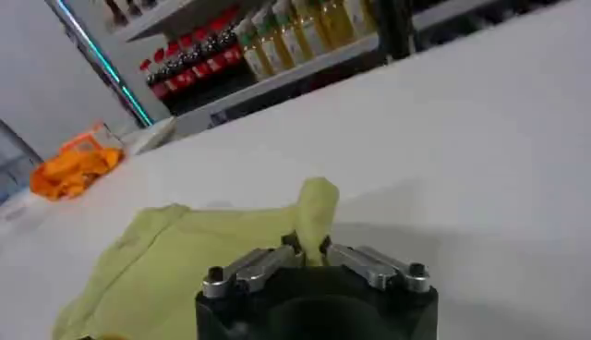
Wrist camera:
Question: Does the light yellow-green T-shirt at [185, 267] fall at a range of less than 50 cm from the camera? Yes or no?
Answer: Yes.

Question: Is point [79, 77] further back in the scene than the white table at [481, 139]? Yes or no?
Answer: Yes.

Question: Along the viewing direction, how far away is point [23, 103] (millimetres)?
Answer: ~2077 mm.

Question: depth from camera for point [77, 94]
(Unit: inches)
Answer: ~77.9 in.

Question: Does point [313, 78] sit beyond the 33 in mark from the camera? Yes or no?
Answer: Yes.

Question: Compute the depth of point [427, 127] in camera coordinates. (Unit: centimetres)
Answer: ~30.6 cm.

